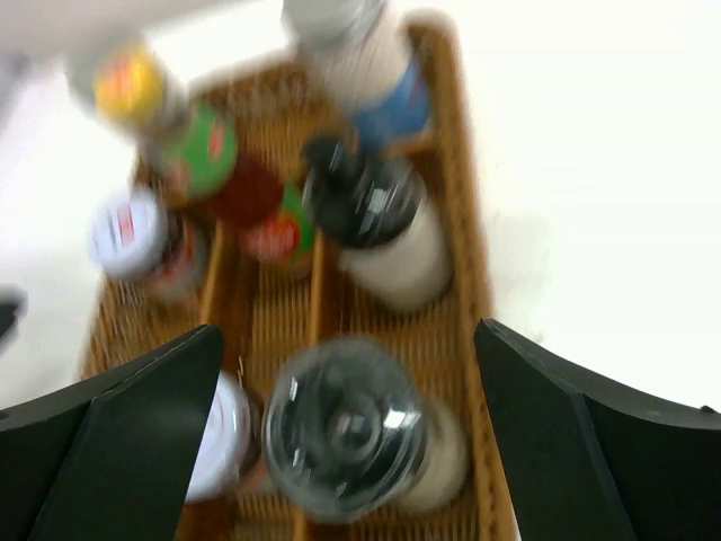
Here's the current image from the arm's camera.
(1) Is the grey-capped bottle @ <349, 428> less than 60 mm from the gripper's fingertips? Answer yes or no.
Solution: Yes
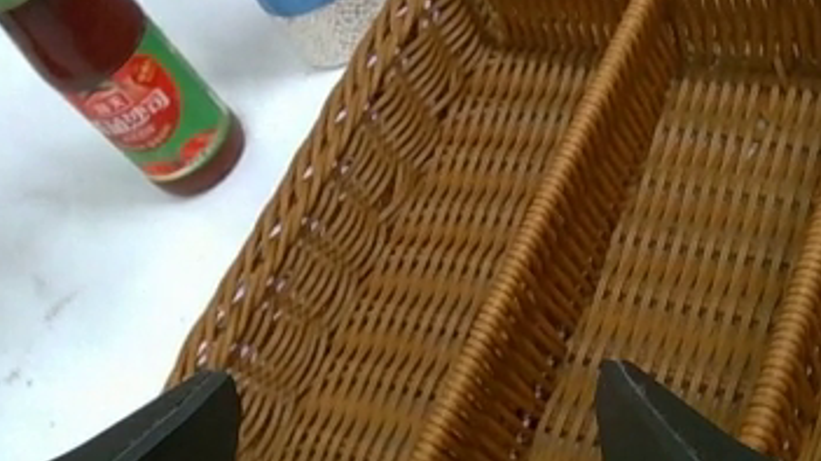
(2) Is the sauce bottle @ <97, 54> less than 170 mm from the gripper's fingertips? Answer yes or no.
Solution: No
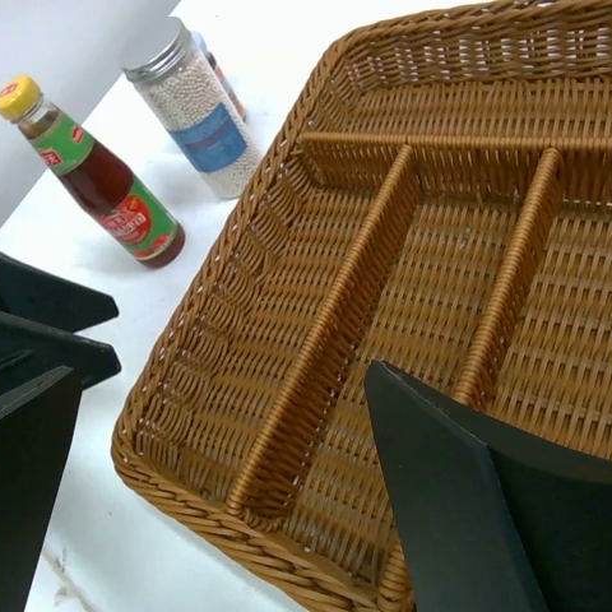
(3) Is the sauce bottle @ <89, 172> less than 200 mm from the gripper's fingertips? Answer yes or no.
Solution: No
